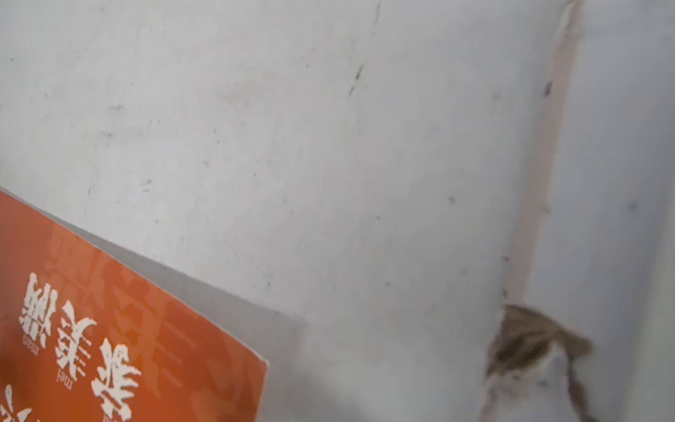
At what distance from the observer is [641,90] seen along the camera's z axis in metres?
0.10

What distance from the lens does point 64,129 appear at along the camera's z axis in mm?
156

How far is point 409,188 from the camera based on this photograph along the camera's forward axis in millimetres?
109

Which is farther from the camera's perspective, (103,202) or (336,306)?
(103,202)

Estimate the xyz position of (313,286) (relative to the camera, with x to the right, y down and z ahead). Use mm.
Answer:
(-6, 16, 115)

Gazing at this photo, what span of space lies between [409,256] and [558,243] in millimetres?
24

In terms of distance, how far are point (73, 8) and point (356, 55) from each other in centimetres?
10.6

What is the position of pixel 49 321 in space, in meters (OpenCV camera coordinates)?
(-0.095, 0.034, 0.151)

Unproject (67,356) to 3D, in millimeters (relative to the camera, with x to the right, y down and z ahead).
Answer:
(-86, 44, 146)

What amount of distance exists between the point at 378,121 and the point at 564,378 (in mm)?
54

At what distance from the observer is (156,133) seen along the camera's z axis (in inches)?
5.44

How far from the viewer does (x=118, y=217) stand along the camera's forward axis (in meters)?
0.14

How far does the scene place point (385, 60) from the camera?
0.11 meters

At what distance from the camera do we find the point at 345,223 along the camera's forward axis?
113 millimetres

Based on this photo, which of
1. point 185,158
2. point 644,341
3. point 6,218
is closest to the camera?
point 644,341

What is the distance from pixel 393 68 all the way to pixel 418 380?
5.8cm

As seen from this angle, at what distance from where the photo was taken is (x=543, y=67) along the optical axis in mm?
101

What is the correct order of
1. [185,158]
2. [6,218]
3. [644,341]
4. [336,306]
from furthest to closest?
[6,218], [185,158], [336,306], [644,341]

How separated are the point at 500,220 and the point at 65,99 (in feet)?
0.45

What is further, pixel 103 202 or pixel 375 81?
pixel 103 202

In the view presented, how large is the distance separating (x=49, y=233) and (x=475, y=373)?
0.437 ft

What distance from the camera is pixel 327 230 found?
0.377 ft
